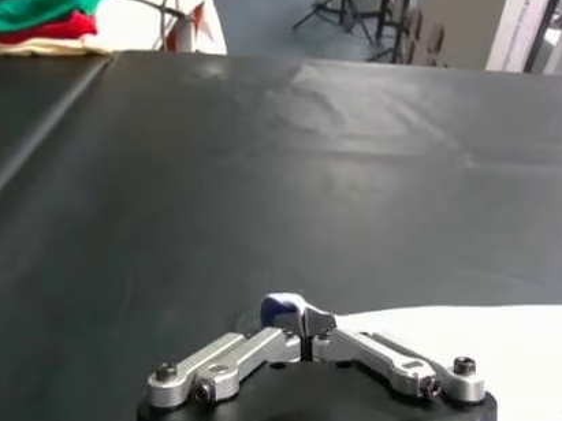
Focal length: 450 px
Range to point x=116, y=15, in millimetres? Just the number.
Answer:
623
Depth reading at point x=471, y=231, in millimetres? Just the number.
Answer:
307
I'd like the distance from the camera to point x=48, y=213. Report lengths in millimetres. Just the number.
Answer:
297
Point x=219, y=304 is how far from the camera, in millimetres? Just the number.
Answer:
247
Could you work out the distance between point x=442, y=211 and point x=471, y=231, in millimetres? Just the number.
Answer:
26
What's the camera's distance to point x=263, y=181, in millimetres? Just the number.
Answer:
339
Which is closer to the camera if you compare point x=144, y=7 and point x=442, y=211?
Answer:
point x=442, y=211
